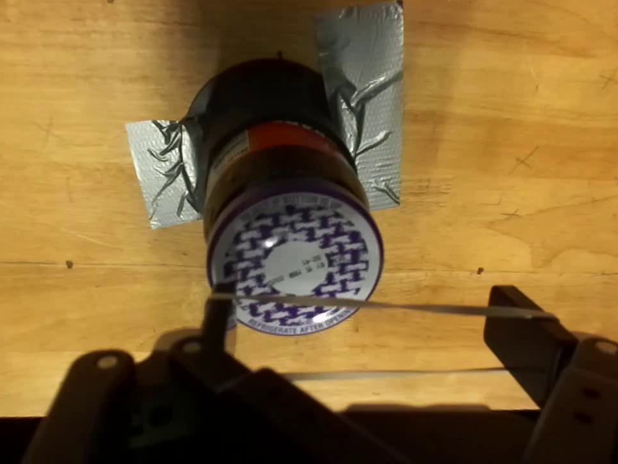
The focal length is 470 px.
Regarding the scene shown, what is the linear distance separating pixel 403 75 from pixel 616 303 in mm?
266

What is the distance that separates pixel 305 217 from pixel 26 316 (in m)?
0.262

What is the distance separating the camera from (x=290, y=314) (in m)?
0.186

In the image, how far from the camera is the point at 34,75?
9.83 inches

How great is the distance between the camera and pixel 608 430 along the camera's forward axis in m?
0.086

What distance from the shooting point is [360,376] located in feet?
1.294

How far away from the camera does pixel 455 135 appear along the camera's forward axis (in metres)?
0.305

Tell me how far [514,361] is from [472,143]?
0.631 feet

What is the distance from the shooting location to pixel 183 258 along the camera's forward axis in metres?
0.319

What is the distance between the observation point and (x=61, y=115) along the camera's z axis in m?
0.262

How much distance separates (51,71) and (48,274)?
136 millimetres

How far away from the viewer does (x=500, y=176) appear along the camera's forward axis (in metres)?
0.324

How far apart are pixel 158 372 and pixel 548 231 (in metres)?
0.319

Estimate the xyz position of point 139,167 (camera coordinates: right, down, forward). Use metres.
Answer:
(-0.104, -0.039, 0.283)

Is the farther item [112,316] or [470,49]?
[112,316]

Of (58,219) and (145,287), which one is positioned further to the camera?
(145,287)

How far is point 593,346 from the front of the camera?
0.122 metres

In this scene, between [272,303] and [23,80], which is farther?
[23,80]

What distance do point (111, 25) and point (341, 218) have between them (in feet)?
0.574

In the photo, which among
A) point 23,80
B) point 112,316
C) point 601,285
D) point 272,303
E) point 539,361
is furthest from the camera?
point 601,285

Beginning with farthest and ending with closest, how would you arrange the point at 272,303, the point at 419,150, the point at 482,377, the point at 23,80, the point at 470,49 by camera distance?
the point at 482,377 > the point at 419,150 > the point at 470,49 > the point at 23,80 > the point at 272,303

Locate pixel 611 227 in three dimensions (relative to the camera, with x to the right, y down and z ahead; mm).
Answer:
(216, -3, 357)

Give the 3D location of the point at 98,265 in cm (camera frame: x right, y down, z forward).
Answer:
(-14.3, 2.3, 31.1)
